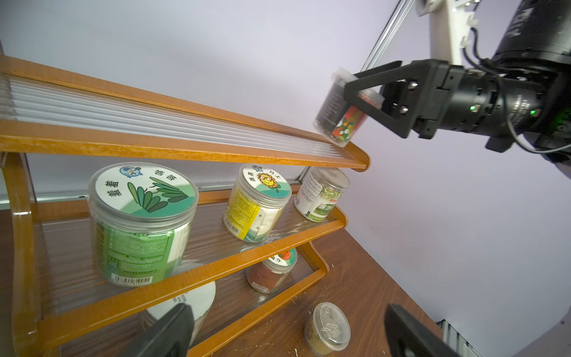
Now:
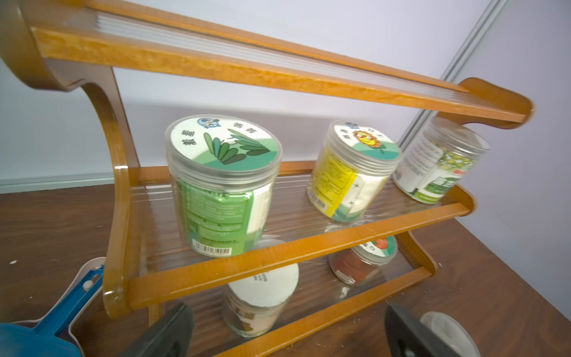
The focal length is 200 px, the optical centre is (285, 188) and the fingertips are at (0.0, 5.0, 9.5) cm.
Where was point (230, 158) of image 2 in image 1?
[154, 206]
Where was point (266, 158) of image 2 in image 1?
[185, 203]
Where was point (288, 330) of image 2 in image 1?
[207, 343]
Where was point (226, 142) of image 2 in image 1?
[149, 191]
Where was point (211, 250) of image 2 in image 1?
[131, 281]
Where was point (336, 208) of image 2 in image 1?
[246, 233]
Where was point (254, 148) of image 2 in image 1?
[174, 195]
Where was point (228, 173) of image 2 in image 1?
[153, 220]
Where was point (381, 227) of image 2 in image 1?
[282, 243]
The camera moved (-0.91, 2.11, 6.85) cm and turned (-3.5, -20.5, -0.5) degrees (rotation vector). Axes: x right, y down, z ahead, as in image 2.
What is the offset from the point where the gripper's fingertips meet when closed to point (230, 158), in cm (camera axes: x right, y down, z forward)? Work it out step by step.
Same point in image 1: (154, 206)
Lens distortion: small, but non-square pixels can throw off triangulation
Depth ≈ 14.2 cm
Right of the camera = (x - centre x) × depth / focal length = (230 - 285) × 14.2 / 200 = -3.9 cm
Down from the camera = (y - centre y) × depth / focal length = (158 - 188) × 14.2 / 200 = -2.1 cm
From the fingertips = (right, down, depth) - fingertips = (-3.9, -2.1, 14.2) - (0.0, 5.0, 9.5) = (-3.9, -7.1, 4.7) cm
Between the fingers? no
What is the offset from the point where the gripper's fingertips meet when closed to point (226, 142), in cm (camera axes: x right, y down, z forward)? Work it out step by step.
Same point in image 1: (149, 191)
Lens distortion: small, but non-square pixels can throw off triangulation
Depth ≈ 15.4 cm
Right of the camera ≈ -4.5 cm
Down from the camera ≈ -3.3 cm
From the fingertips = (right, down, depth) - fingertips = (-4.5, -3.3, 15.4) - (0.0, 5.0, 9.5) = (-4.5, -8.3, 5.9) cm
Between the fingers? no
